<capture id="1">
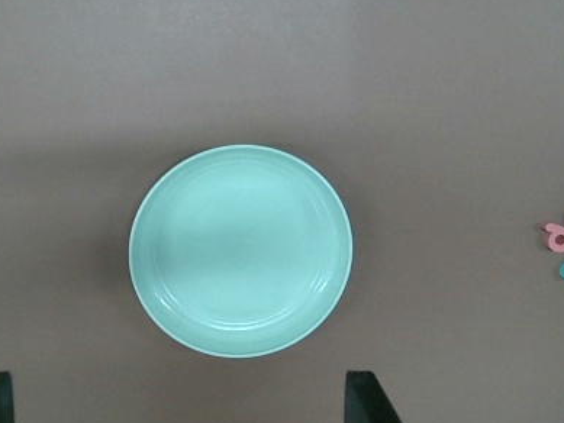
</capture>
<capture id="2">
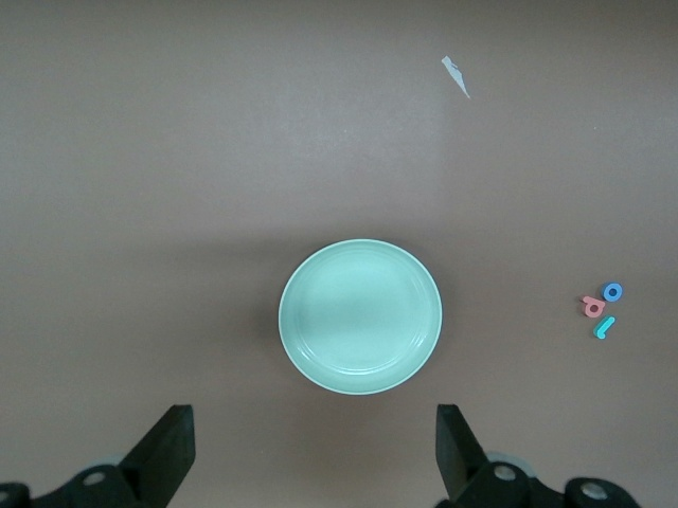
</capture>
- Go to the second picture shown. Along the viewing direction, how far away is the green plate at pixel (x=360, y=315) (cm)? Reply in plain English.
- 51.9cm from the camera.
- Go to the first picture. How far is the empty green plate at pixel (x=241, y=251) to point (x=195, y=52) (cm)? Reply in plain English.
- approx 18.4cm
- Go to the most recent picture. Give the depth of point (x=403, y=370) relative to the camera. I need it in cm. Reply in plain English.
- Roughly 51.8cm.
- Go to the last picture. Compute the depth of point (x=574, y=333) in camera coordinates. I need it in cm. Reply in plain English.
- The depth is 54.2cm.
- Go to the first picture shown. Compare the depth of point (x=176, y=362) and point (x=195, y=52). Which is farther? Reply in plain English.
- I'd go with point (x=176, y=362).
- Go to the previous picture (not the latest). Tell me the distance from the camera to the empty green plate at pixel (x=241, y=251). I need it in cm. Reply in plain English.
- Somewhere near 52.2cm.
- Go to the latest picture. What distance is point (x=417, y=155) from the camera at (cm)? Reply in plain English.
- Roughly 48.7cm.
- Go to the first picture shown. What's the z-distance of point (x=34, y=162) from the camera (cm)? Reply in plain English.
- Maybe 47.1cm.
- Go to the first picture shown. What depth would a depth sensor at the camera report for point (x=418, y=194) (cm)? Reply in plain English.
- It's about 53.9cm away.
